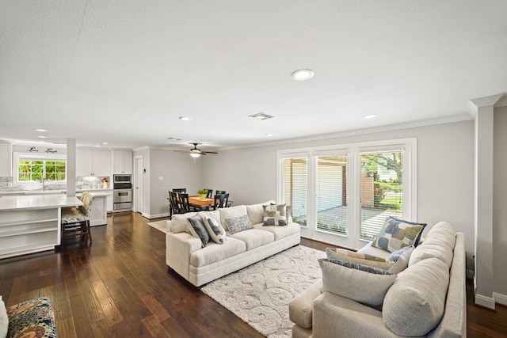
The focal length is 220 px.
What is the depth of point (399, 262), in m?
1.887
